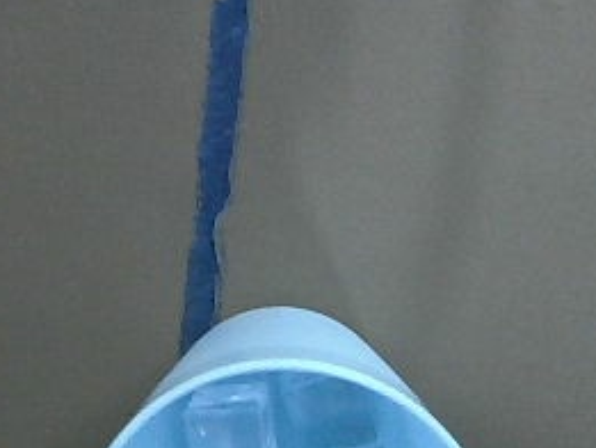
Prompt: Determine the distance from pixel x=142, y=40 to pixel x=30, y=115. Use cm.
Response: roughly 3.5 centimeters

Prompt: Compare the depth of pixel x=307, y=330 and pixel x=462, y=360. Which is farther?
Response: pixel x=462, y=360

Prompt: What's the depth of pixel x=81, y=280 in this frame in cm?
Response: roughly 27.0 centimeters

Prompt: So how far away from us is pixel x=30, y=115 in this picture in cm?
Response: roughly 26.3 centimeters

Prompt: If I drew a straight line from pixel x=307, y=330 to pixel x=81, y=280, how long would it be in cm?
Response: roughly 6.7 centimeters

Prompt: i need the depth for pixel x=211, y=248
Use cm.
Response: roughly 26.9 centimeters

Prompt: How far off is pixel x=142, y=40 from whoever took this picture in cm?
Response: roughly 26.0 centimeters

